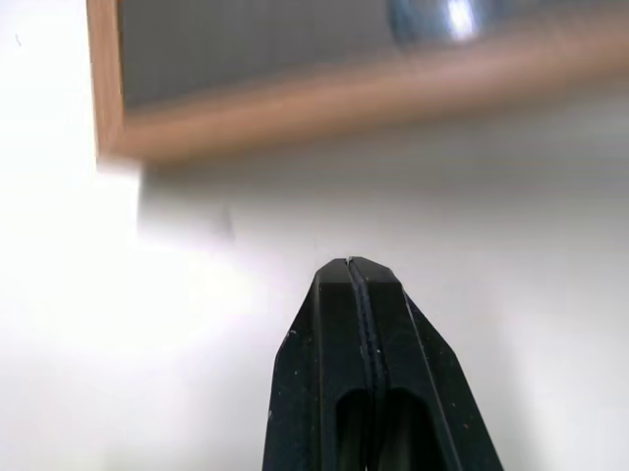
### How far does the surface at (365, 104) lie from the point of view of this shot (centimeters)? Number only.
9.2

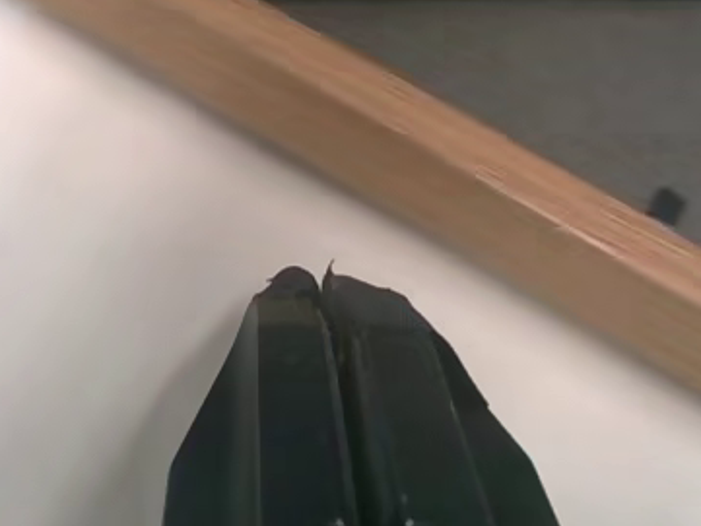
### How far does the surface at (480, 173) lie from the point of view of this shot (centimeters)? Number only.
10.8

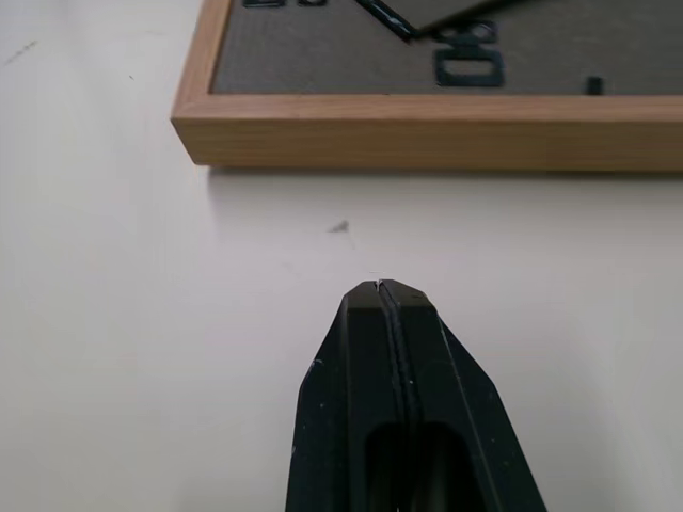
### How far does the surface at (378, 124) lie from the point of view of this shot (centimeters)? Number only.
11.5

